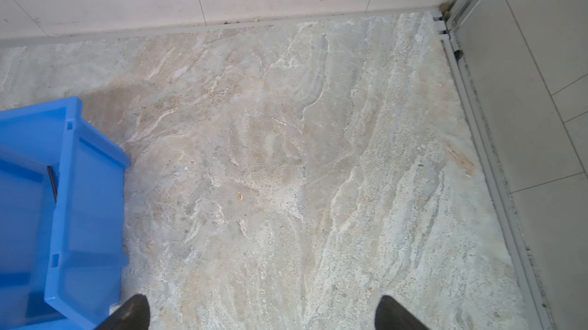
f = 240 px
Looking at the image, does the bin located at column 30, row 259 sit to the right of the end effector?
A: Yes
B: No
B
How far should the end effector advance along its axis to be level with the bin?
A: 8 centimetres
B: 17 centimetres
B
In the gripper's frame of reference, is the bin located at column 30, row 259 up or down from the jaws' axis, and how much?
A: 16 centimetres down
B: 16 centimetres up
A
